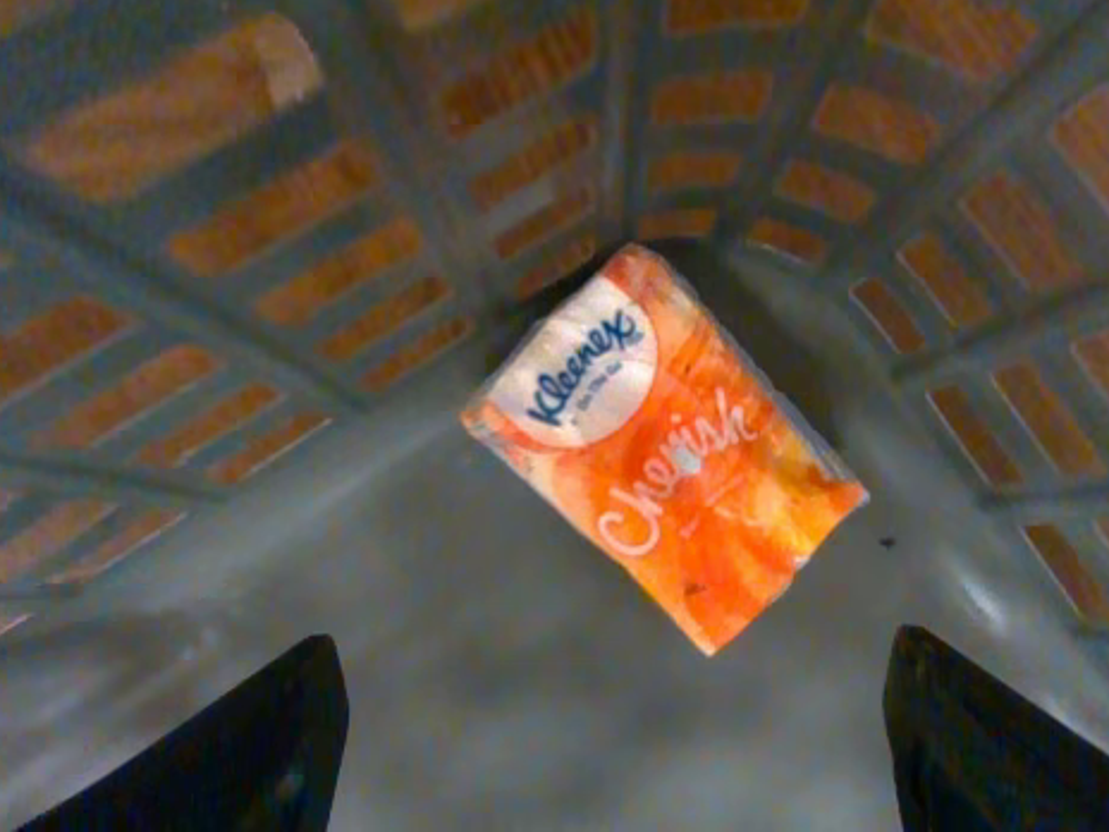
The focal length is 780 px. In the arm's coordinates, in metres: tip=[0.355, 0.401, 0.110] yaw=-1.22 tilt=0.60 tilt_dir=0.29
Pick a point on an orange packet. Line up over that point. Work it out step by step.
Orange packet: pixel (632, 414)
Spot straight below the gripper: (599, 601)
Offset right in the picture ≈ 0.005 m
Offset up in the picture ≈ 0.041 m
Picture right, in the arm's axes = (cos(yaw), sin(yaw)) = (cos(-1.22), sin(-1.22)) = (0.344, -0.939)
Picture up, in the arm's axes = (-sin(yaw), cos(yaw)) = (0.939, 0.344)
Move = offset right × picture right + offset up × picture up = 0.005 × (0.344, -0.939) + 0.041 × (0.939, 0.344) = (0.040, 0.009) m
Goal = tip + move = (0.355, 0.401) + (0.040, 0.009) = (0.395, 0.410) m
Length of the move = √(0.040² + 0.009²) = 0.041 m
Lined up already (within 0.02 m)? 0.041 ≥ 0.02, so no
